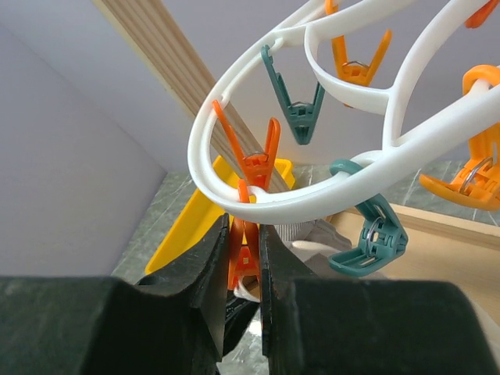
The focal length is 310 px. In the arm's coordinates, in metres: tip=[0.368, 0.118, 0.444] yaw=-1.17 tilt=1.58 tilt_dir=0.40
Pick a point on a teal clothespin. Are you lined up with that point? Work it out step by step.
Teal clothespin: at (301, 115)
Going straight down, the gripper lands at: (244, 224)
Gap right in the image: about 0.032 m
Gap up in the image: about 0.076 m
Image right, in the arm's axes = (cos(yaw), sin(yaw)) = (cos(-1.17), sin(-1.17)) = (0.390, -0.921)
Image up, in the arm's axes = (-sin(yaw), cos(yaw)) = (0.921, 0.390)
Move = gap right * image right + gap up * image up = 0.032 * (0.390, -0.921) + 0.076 * (0.921, 0.390) = (0.082, 0.000) m
Target = tip + move = (0.368, 0.118) + (0.082, 0.000) = (0.450, 0.118) m
Length of the move = sqrt(0.082^2 + 0.000^2) = 0.082 m
Lined up (within 0.02 m)? 0.082 >= 0.02, so no
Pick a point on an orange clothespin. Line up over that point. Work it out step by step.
Orange clothespin: at (258, 166)
Going straight down, the gripper lands at: (244, 224)
Gap right in the image: about -0.003 m
Gap up in the image: about 0.057 m
Image right, in the arm's axes = (cos(yaw), sin(yaw)) = (cos(-1.17), sin(-1.17)) = (0.390, -0.921)
Image up, in the arm's axes = (-sin(yaw), cos(yaw)) = (0.921, 0.390)
Move = gap right * image right + gap up * image up = -0.003 * (0.390, -0.921) + 0.057 * (0.921, 0.390) = (0.051, 0.025) m
Target = tip + move = (0.368, 0.118) + (0.051, 0.025) = (0.419, 0.143) m
Length of the move = sqrt(0.051^2 + 0.025^2) = 0.057 m
Lined up already (within 0.02 m)? 0.057 >= 0.02, so no
